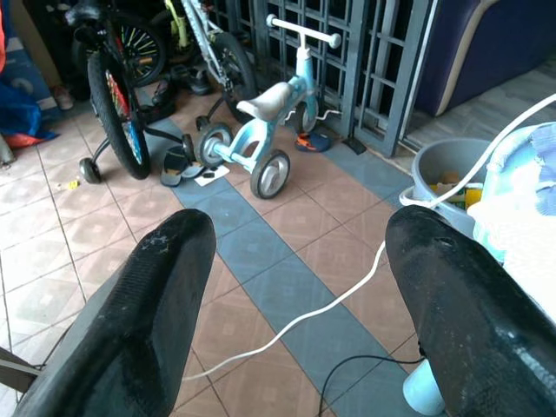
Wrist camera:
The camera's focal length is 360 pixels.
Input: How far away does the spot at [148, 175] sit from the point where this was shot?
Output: 135.5 centimeters
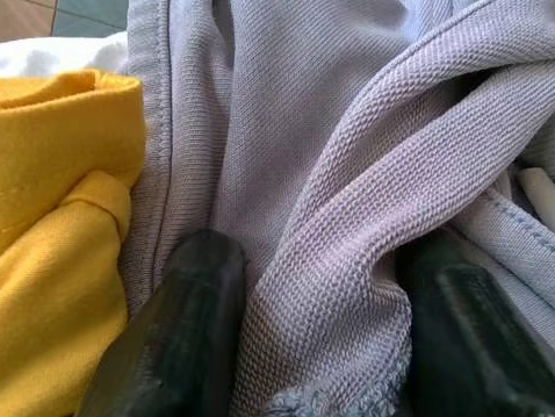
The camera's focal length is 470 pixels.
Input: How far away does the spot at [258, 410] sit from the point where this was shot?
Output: 7.0 centimeters
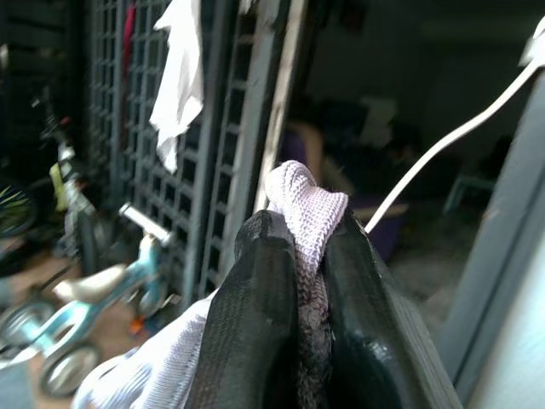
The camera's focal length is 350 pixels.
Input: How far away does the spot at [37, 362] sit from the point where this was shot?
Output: 112.0 centimeters
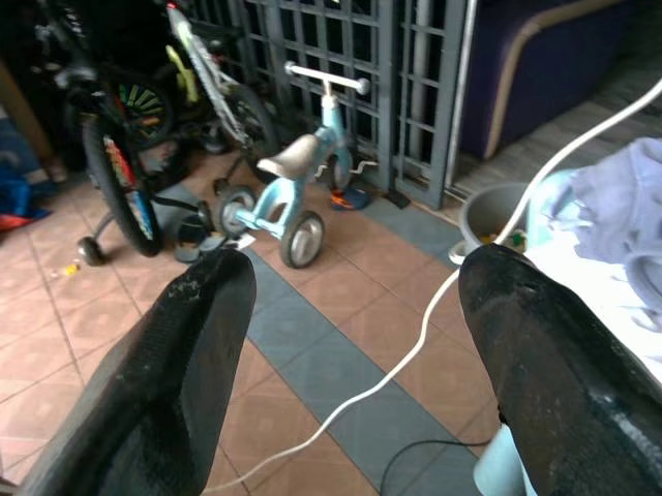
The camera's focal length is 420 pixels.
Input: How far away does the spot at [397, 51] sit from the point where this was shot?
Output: 120.4 centimeters
